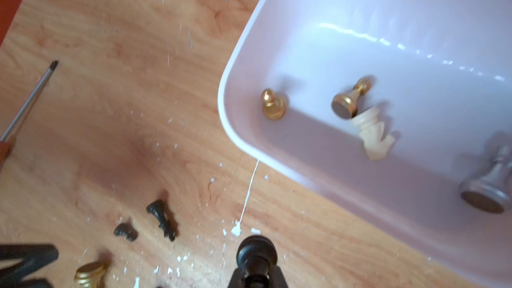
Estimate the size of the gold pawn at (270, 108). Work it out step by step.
Physical size ≈ 2.6 cm
Endpoints: (267, 118), (277, 93)
Size in pixels = √((277 − 267)² + (118 − 93)²) = 27 px
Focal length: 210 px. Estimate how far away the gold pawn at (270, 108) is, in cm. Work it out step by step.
Depth = focal length × physical size ÷ size in pixels = 210 × 2.6 ÷ 27 = 20.2 cm
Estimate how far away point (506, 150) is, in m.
0.160
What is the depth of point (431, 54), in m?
0.192
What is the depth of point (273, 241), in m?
0.213
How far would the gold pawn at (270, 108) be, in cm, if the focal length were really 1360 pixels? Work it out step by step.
Depth = focal length × physical size ÷ size in pixels = 1360 × 2.6 ÷ 27 = 131.0 cm
